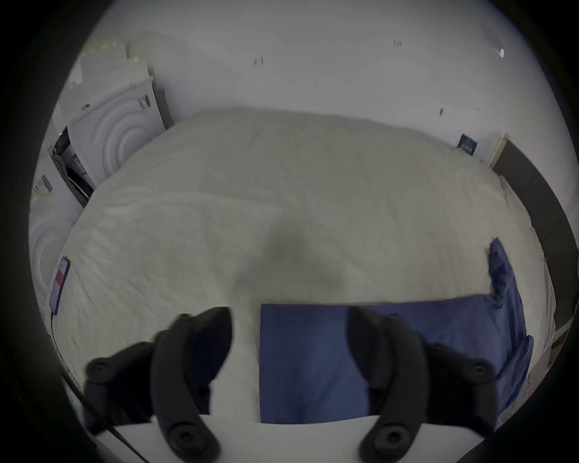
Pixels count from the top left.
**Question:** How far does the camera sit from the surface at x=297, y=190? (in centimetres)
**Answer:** It's roughly 29.9 cm from the lens.

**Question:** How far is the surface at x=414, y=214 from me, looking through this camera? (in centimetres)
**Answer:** Approximately 27.5 cm.

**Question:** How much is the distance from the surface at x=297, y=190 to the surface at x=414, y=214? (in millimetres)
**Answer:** About 235 mm.

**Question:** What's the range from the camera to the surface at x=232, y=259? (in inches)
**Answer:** Close to 8.6 in.

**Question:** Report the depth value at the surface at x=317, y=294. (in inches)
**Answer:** Around 7.6 in.

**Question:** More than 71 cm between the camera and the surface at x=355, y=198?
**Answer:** no

